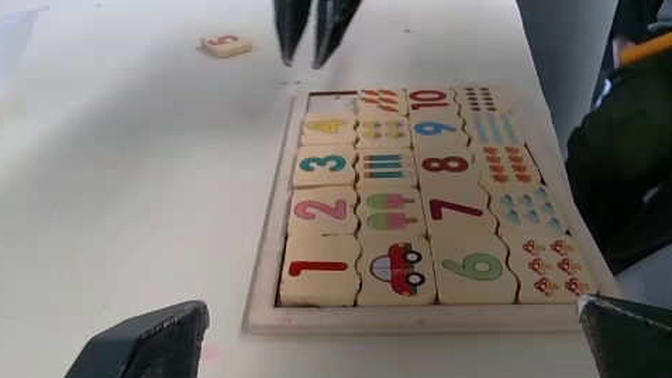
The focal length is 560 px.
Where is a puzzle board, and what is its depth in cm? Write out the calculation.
Pixel: (421, 213)
Edges: (268, 211), (575, 207)
Size in pixels = √((575 − 268)² + (211 − 207)²) = 307 px
Actual size ≈ 13.0 cm
Distance from the camera = focal length × actual size / size in pixels = 560 × 13.0 / 307 = 23.7 cm
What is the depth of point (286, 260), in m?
0.210
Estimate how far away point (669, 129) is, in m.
0.883
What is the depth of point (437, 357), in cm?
17.8
